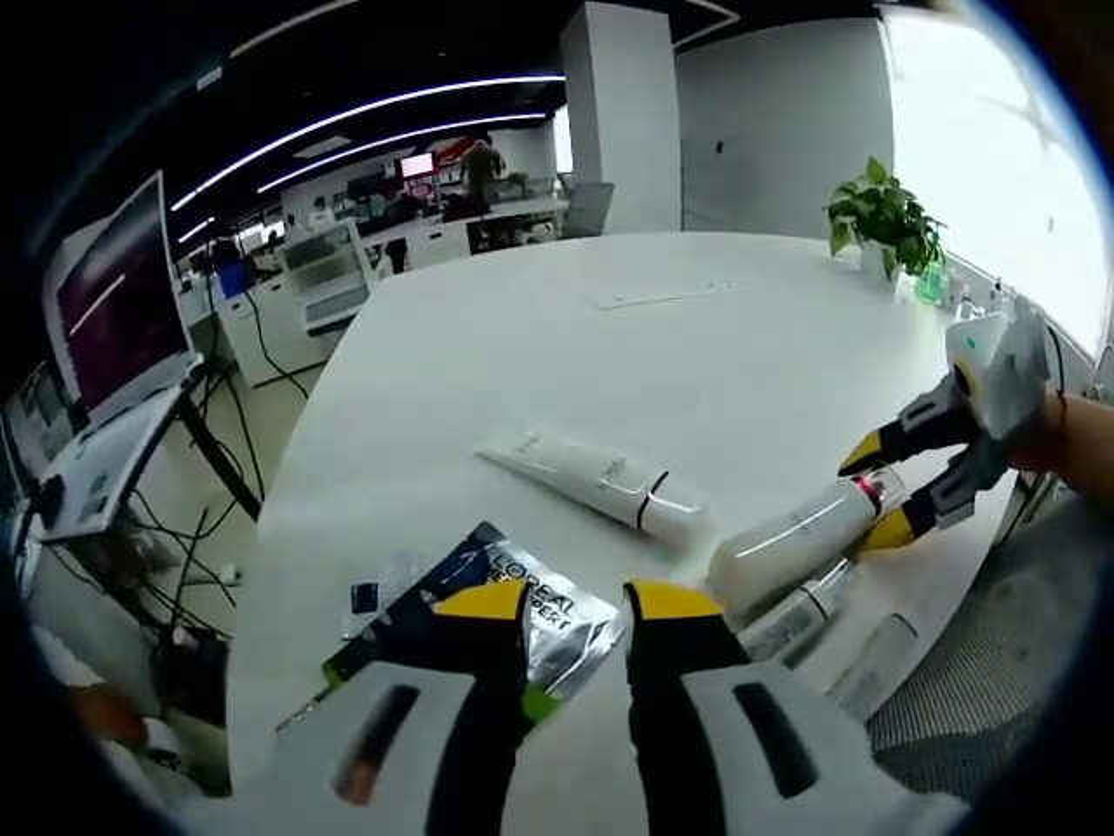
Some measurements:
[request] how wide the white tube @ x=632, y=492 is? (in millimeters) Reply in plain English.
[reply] The real width of the white tube @ x=632, y=492 is roughly 40 millimeters.
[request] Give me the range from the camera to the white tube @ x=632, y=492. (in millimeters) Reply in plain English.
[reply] In camera coordinates, the white tube @ x=632, y=492 has a depth of 228 millimeters.
